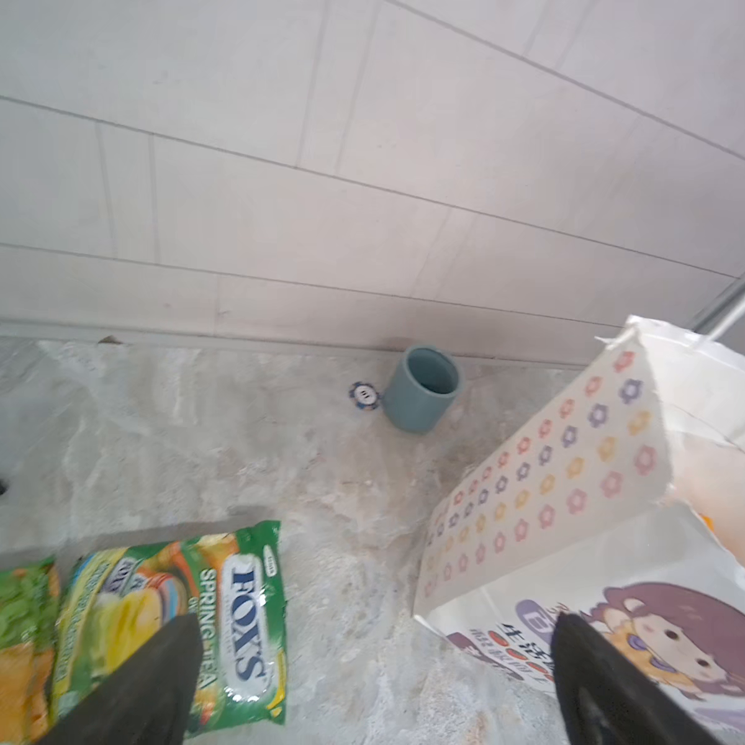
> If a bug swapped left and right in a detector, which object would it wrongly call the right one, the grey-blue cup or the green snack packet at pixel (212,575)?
the green snack packet
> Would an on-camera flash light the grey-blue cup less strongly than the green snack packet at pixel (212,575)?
yes
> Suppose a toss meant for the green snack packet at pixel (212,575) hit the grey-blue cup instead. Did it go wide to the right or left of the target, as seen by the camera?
right
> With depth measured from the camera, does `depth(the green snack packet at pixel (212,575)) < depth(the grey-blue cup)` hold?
yes
